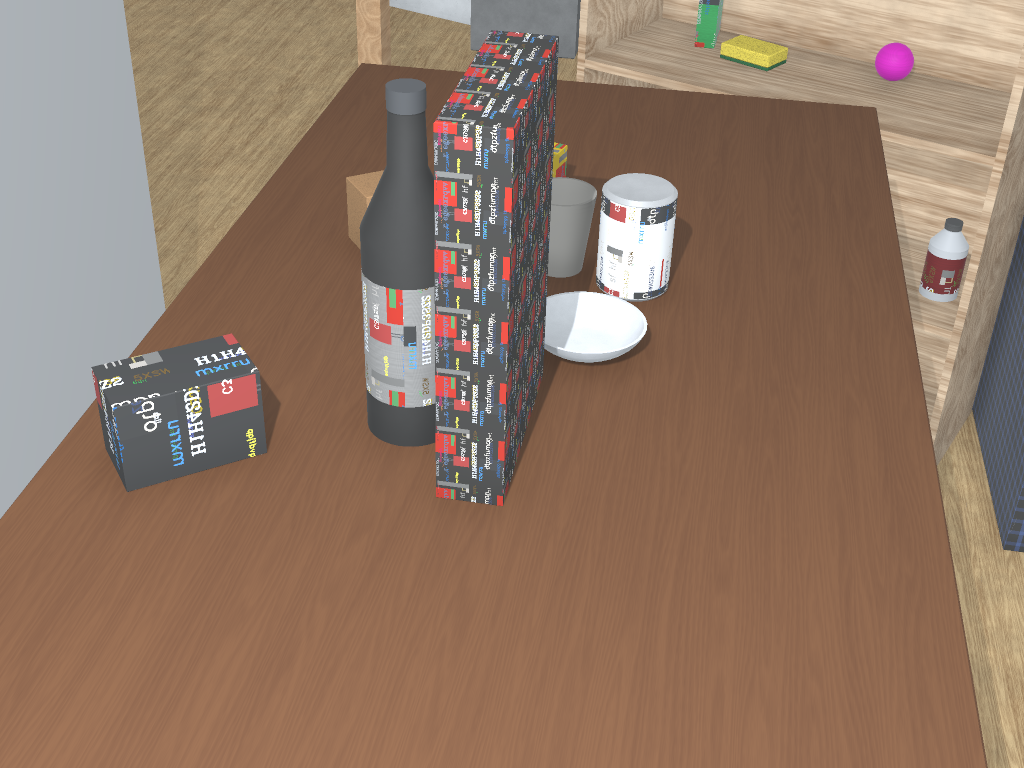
the bowl at (591, 326) depth estimate (centimetres): 126.0
d(the surface at (449, 139), the bottle at (401, 278)) (centimetres): 16.5
which nearer the surface at (537, 369) vs the surface at (595, 172): surface at (537, 369)
the bottle at (401, 278) camera depth (centimetres): 100.7
the box at (180, 410) depth from viewpoint (centimetres): 101.9
depth of the surface at (937, 578) (centimetres): 97.4
which nearer the surface at (449, 139) vs the surface at (382, 403): surface at (449, 139)
